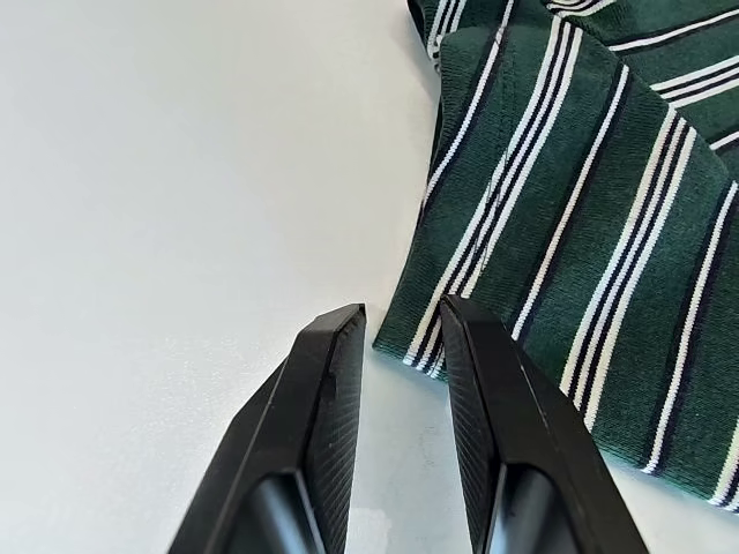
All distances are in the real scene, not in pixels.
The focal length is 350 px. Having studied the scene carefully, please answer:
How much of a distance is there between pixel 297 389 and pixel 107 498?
81mm

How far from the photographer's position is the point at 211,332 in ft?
0.35

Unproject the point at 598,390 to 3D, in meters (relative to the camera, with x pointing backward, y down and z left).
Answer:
(-0.100, 0.027, -0.063)

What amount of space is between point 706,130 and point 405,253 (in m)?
0.12

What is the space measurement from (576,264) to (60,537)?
0.17 metres

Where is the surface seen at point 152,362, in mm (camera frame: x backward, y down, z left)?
(-106, 20, 68)

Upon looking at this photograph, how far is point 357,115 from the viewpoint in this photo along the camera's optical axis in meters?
0.13

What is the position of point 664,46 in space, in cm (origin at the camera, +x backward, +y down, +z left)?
(-13.4, -9.8, -11.2)

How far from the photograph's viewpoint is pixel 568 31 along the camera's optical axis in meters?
0.13

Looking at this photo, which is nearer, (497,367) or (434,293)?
(497,367)

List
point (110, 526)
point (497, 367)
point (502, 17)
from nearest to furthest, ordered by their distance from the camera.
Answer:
point (497, 367), point (110, 526), point (502, 17)

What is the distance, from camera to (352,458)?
3.03 inches

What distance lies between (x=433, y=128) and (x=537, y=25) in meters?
0.06

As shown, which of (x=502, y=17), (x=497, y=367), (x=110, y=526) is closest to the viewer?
(x=497, y=367)

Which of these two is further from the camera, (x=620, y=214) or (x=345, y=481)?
(x=620, y=214)

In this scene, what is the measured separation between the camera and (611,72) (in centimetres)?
12.6

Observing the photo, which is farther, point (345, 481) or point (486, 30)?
point (486, 30)

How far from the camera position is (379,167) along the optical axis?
0.12 metres

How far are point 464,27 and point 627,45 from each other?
0.06 meters

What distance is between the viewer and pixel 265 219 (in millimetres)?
118

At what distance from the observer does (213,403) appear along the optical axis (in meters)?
0.10

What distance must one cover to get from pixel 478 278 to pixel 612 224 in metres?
0.05

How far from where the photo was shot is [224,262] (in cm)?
11.4
